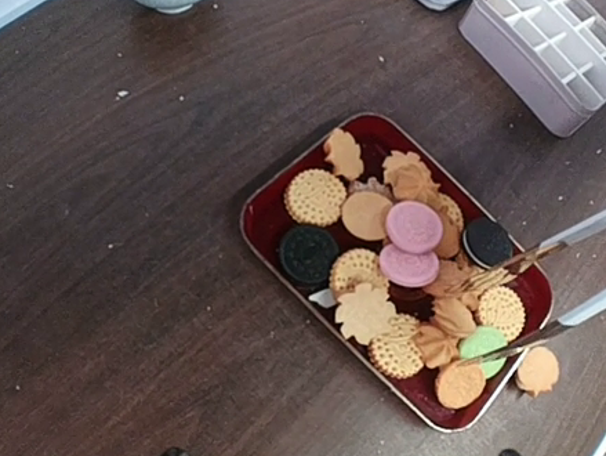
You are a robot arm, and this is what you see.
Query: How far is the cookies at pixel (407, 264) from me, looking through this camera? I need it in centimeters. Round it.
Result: 33 cm.
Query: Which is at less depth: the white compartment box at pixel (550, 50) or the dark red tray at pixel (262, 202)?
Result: The dark red tray.
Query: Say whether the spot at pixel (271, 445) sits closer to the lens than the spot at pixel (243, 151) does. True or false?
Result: True.
